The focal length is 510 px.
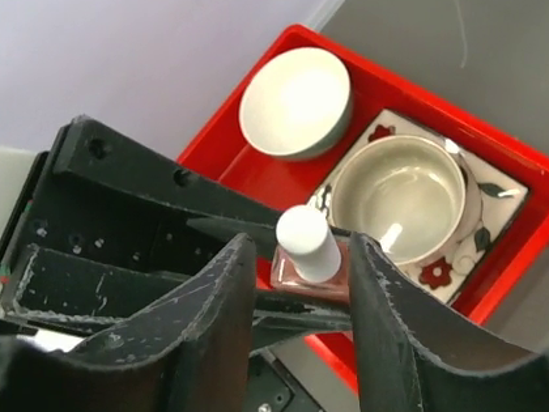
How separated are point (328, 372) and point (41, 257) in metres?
0.472

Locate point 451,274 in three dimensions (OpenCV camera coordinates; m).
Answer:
(0.184, 0.070, 0.523)

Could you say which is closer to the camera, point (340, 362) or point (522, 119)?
point (340, 362)

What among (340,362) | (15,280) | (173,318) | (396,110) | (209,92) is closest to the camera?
(173,318)

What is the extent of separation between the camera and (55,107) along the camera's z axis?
2.210 feet

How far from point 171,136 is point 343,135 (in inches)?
11.74

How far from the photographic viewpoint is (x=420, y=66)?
2.185ft

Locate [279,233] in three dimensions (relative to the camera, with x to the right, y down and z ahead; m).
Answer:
(0.002, 0.008, 0.157)

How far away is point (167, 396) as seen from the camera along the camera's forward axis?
2.29 inches

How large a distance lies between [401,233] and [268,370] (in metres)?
0.226

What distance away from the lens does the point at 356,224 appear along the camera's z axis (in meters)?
0.579

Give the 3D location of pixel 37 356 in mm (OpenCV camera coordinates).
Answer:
(-17, 10, 38)

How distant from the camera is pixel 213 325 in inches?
3.39

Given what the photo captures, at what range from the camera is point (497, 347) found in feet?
0.235

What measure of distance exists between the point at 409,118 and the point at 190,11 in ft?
1.123

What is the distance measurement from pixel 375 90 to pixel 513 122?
0.169 m

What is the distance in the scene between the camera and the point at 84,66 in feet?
2.178

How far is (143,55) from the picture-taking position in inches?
27.76

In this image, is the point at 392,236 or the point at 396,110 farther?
the point at 396,110

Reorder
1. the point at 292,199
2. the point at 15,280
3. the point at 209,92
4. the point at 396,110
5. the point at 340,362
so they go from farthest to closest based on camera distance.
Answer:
the point at 209,92
the point at 292,199
the point at 396,110
the point at 340,362
the point at 15,280

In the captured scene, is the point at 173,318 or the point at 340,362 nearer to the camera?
the point at 173,318

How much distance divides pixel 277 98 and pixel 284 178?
0.356 feet

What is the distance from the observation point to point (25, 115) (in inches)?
25.80
